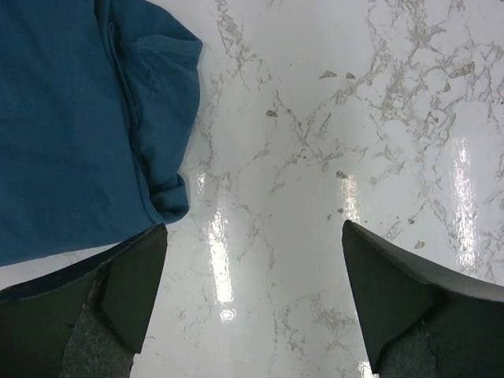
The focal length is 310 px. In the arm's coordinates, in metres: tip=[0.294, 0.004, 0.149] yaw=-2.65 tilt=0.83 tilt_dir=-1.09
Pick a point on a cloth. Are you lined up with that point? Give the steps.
Cloth: at (100, 86)
Going straight down, the gripper lands at: (252, 203)
Gap right in the image ≈ -0.114 m
Gap up in the image ≈ 0.093 m
Image right, in the arm's axes = (cos(yaw), sin(yaw)) = (cos(-2.65), sin(-2.65)) = (-0.882, -0.472)
Image up, in the arm's axes = (-sin(yaw), cos(yaw)) = (0.472, -0.882)
Move = gap right · image right + gap up · image up = -0.114 · (-0.882, -0.472) + 0.093 · (0.472, -0.882) = (0.144, -0.028) m
Target = tip + move = (0.294, 0.004) + (0.144, -0.028) = (0.438, -0.024) m
Length of the move = √(0.144² + (-0.028)²) = 0.147 m
Lined up (within 0.02 m)? 0.147 ≥ 0.02, so no
